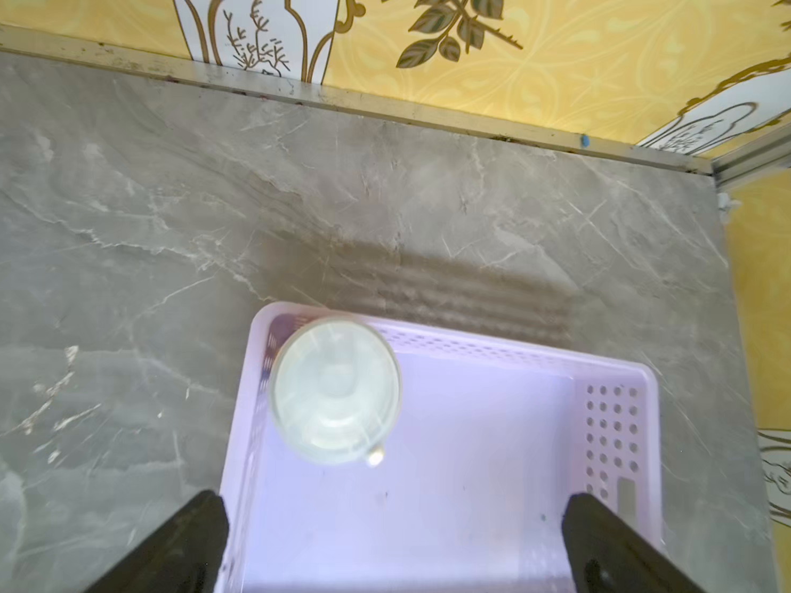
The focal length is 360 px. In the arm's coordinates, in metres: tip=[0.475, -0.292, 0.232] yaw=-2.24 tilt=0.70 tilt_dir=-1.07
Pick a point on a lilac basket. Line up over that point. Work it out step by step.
Lilac basket: pixel (416, 547)
Going straight down, the gripper lands at: (338, 451)
Error right in the image ~ 0.095 m
Error up in the image ~ -0.107 m
Image right, in the arm's axes = (cos(yaw), sin(yaw)) = (cos(-2.24), sin(-2.24)) = (-0.620, -0.784)
Image up, in the arm's axes = (-sin(yaw), cos(yaw)) = (0.784, -0.620)
Move = error right * image right + error up * image up = 0.095 * (-0.620, -0.784) + (-0.107) * (0.784, -0.620) = (-0.143, -0.008) m
Goal = tip + move = (0.475, -0.292) + (-0.143, -0.008) = (0.332, -0.300) m
Length of the move = sqrt((-0.143)**2 + (-0.008)**2) = 0.143 m
Lined up before moving (within 0.02 m)? 0.143 >= 0.02, so no
